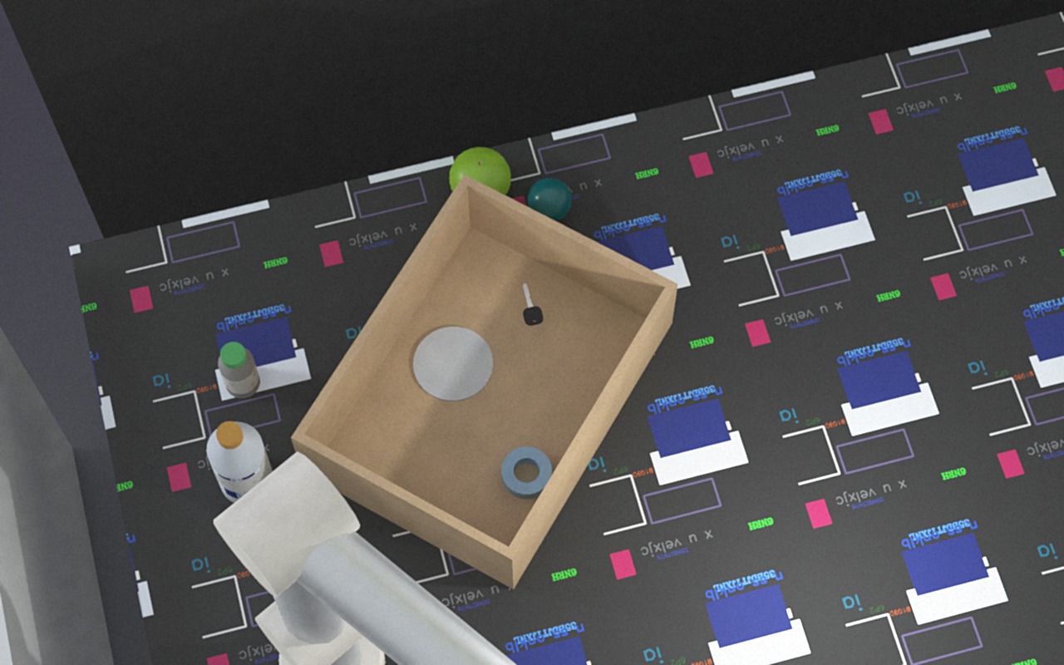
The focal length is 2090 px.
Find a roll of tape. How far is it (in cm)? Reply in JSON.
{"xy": [520, 459], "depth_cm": 254.0}
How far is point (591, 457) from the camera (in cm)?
256.1
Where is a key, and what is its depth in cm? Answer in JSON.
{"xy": [531, 311], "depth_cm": 263.5}
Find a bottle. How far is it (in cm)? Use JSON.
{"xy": [238, 371], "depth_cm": 253.0}
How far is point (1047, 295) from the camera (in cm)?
264.9
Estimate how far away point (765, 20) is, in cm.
324.4
